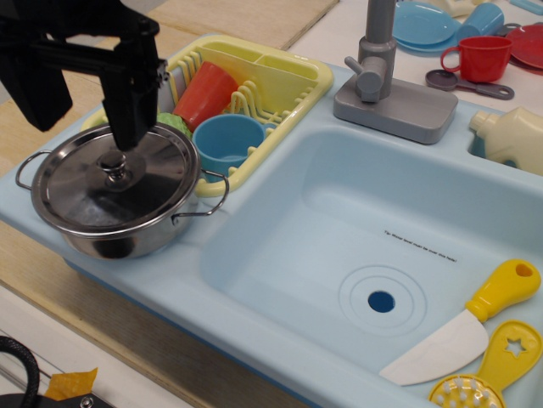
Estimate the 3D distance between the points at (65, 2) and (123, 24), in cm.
2.5
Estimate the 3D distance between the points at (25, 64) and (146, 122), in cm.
6.5
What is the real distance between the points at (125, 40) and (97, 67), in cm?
1.9
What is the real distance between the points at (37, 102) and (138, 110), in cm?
5.7
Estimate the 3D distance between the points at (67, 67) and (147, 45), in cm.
5.1
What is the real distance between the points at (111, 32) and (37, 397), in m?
0.188
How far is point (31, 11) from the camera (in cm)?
22.7
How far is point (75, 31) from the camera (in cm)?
22.7
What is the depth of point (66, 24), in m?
0.226
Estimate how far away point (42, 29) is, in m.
0.229
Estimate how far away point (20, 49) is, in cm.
25.4
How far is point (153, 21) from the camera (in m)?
0.228
